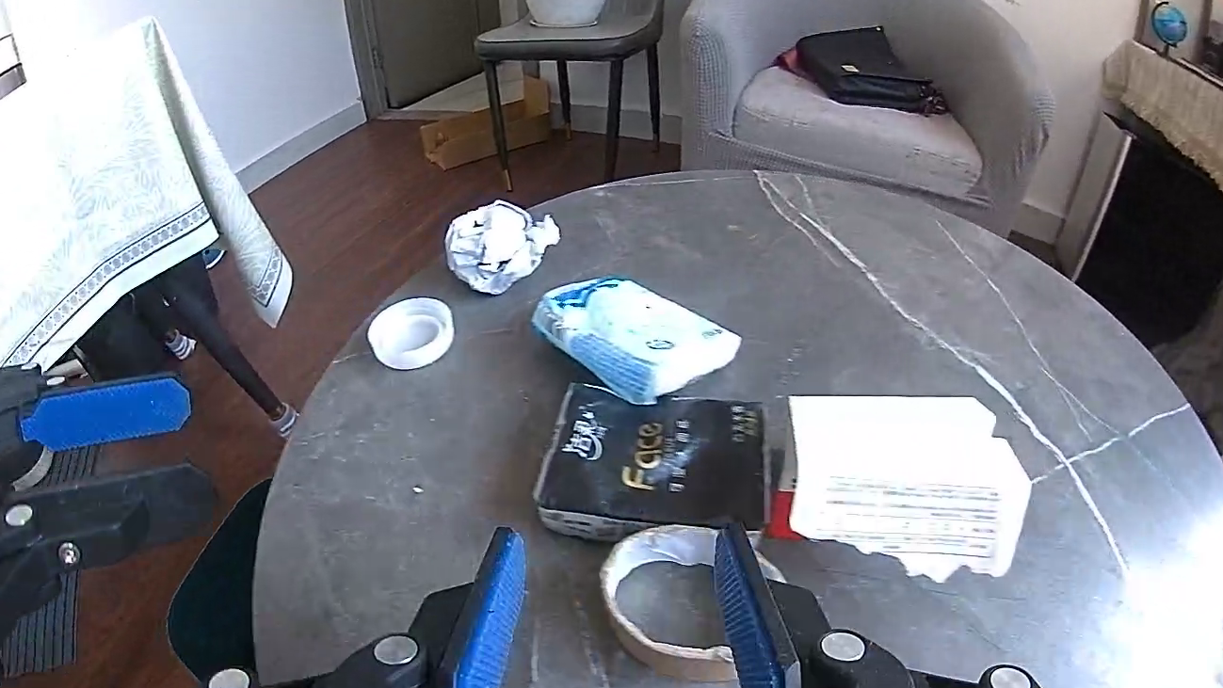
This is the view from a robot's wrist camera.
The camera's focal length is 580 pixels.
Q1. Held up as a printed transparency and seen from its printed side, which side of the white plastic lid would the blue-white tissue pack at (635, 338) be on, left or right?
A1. right

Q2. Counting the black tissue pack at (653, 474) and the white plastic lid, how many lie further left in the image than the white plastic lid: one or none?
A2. none

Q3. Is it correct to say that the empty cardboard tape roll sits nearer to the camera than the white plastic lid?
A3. yes

